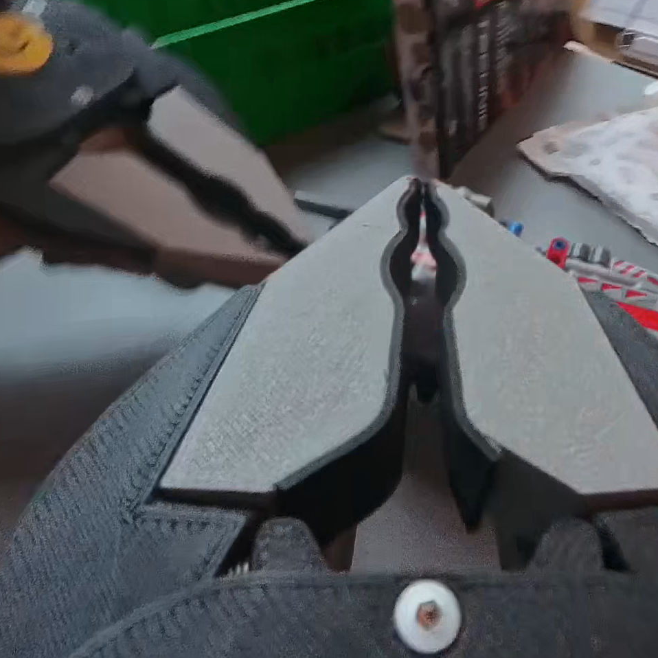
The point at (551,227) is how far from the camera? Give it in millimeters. 323
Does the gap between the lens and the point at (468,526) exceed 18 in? No
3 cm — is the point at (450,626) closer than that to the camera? No
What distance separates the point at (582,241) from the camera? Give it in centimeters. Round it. 31
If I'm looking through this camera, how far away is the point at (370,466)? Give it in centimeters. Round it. 7
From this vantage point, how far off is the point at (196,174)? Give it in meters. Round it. 0.22
